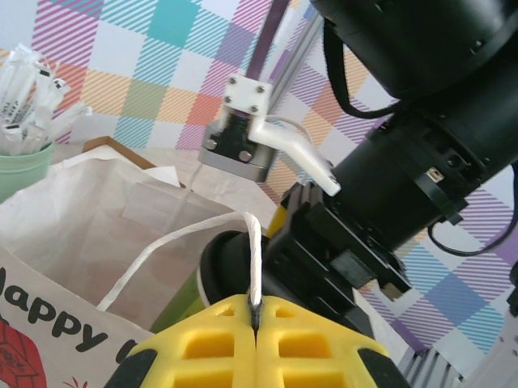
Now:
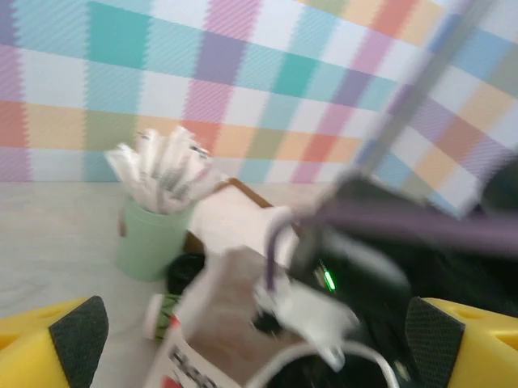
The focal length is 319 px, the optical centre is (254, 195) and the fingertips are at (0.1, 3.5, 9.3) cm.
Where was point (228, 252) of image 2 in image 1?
[93, 159]
